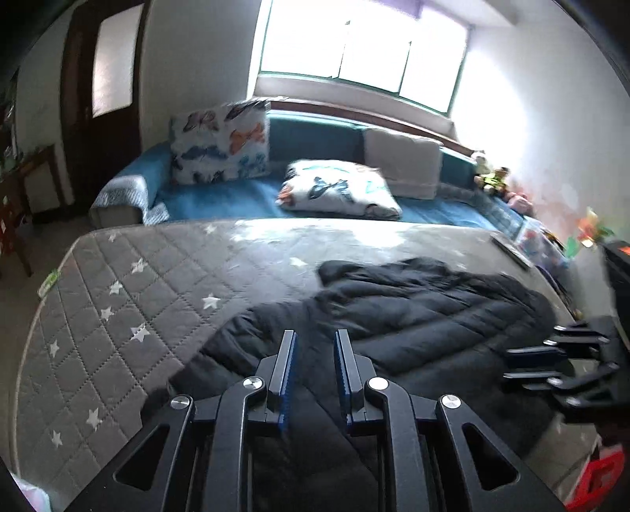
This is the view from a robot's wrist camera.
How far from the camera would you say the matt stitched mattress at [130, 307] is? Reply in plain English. Looking through the camera, the matt stitched mattress at [130, 307] is about 268mm away.
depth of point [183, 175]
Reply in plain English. The range from the camera to point [183, 175] is 1314mm.
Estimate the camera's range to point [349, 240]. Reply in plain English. Point [349, 240] appears at a camera distance of 473mm.
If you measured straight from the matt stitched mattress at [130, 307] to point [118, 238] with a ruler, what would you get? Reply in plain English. As the crow flies, the matt stitched mattress at [130, 307] to point [118, 238] is 212mm.
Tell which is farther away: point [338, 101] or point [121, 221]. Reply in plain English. From the camera's viewpoint, the farther of point [338, 101] and point [121, 221] is point [338, 101].
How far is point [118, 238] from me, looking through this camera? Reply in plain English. Point [118, 238] is at a depth of 373mm.
